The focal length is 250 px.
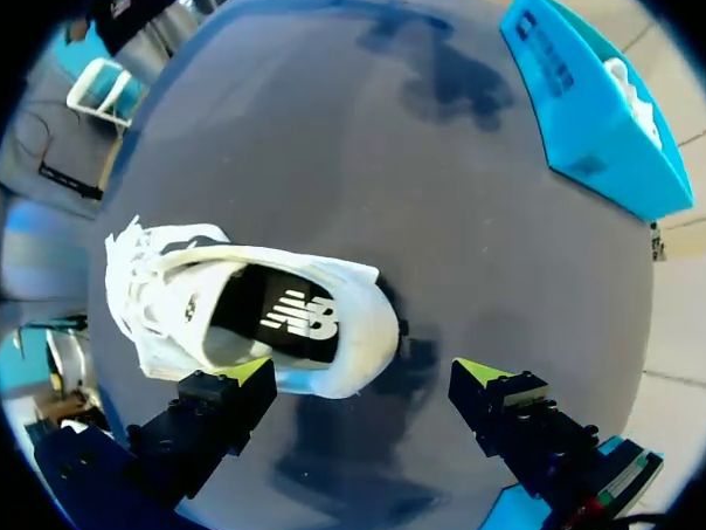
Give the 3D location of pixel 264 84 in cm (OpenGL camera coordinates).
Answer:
(-11.0, 22.1, -22.8)

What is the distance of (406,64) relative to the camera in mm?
224

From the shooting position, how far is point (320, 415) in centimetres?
19.1

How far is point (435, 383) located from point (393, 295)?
0.088 m

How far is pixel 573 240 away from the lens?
0.644 feet

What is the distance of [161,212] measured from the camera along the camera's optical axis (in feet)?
0.714

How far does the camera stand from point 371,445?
0.186m

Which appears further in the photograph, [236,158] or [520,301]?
[236,158]

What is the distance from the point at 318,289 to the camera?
0.537ft

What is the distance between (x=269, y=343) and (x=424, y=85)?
11.88 inches

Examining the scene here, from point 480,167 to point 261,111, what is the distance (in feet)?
0.794

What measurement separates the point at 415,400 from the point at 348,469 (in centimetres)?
10.4

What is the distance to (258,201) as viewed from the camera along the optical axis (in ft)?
0.697

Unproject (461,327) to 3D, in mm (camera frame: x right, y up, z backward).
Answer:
(94, -54, -194)

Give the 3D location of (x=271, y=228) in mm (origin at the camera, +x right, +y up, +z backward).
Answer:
(-72, 32, -209)

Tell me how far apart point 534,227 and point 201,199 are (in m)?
0.345

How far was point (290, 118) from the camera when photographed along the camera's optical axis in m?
0.220

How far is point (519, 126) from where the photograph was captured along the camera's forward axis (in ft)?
0.695

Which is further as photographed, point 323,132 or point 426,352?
point 323,132

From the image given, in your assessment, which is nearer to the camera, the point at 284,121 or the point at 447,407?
the point at 447,407

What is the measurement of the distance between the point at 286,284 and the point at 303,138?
148mm
